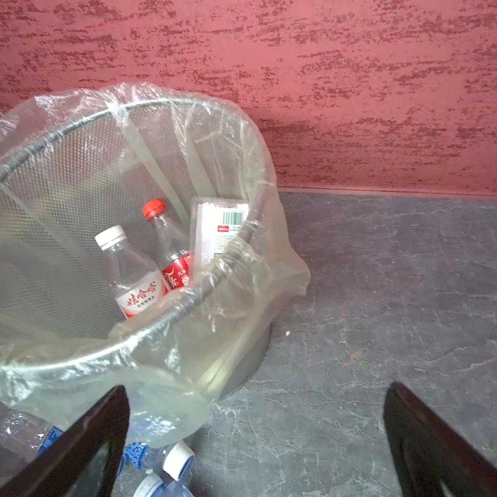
**Tapping the red-and-white-labelled bottle seen at column 137, row 285 on its left edge sends it which way, toward the centre or away from the centre of the image?**
toward the centre

**Would the red-and-white-labelled bottle seen at column 137, row 285 mostly fit inside a crop of the image's right half?**
no

**In the camera image, which side of the red-and-white bottle seen at column 173, row 259, left or right, is the one nearer the gripper?**
right

